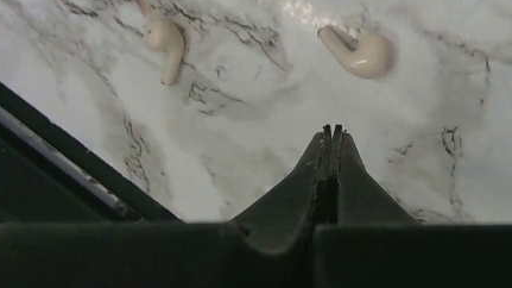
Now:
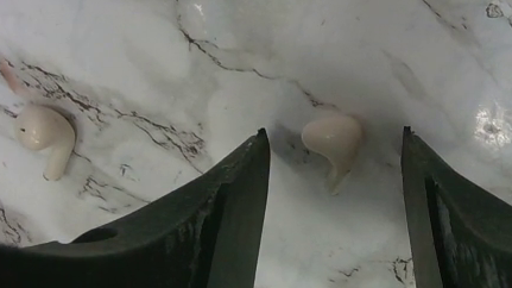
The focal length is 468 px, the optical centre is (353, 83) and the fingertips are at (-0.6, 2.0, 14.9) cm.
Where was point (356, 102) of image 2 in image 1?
out of view
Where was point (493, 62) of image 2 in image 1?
out of view
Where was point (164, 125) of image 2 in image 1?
[248, 25]
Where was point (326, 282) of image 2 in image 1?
[385, 164]
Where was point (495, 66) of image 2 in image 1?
out of view
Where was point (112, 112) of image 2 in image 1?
[211, 20]
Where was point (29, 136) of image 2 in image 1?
[152, 36]
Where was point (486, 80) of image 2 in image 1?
out of view
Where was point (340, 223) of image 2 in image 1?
[391, 98]
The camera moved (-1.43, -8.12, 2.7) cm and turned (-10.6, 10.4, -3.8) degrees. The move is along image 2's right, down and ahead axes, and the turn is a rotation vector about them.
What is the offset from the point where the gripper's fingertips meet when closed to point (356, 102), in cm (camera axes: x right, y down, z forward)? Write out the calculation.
In image 1: out of view, so can't triangulate
Depth ≈ 14.8 cm
Right of the camera = (x - centre x) · depth / focal length = (356 - 353) · 14.8 / 468 = 0.1 cm
Down from the camera = (y - centre y) · depth / focal length = (102 - 83) · 14.8 / 468 = 0.6 cm
Offset = (right, down, depth) - fingertips = (0.1, 0.6, 14.8) - (-0.6, 2.0, 14.9) = (0.7, -1.4, -0.1) cm
Between the fingers? maybe
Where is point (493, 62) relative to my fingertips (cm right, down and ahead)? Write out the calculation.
In image 1: out of view, so can't triangulate
Depth ≈ 13.7 cm
Right of the camera = (x - centre x) · depth / focal length = (493 - 353) · 13.7 / 468 = 4.1 cm
Down from the camera = (y - centre y) · depth / focal length = (62 - 83) · 13.7 / 468 = -0.6 cm
Offset = (right, down, depth) - fingertips = (4.1, -0.6, 13.7) - (-0.6, 2.0, 14.9) = (4.7, -2.6, -1.2) cm
Between the fingers? no
